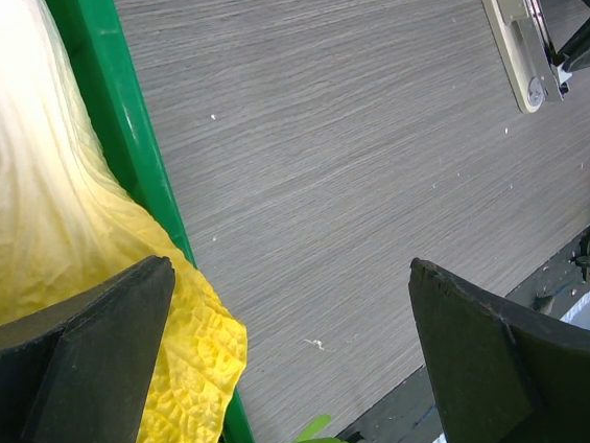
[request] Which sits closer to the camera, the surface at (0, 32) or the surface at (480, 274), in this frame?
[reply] the surface at (0, 32)
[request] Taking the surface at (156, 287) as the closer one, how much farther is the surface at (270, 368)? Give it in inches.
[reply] 6.6 in
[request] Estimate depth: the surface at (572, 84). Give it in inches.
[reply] 17.7 in
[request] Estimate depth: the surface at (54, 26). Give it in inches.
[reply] 5.6 in
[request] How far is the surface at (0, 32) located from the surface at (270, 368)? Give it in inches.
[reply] 9.9 in
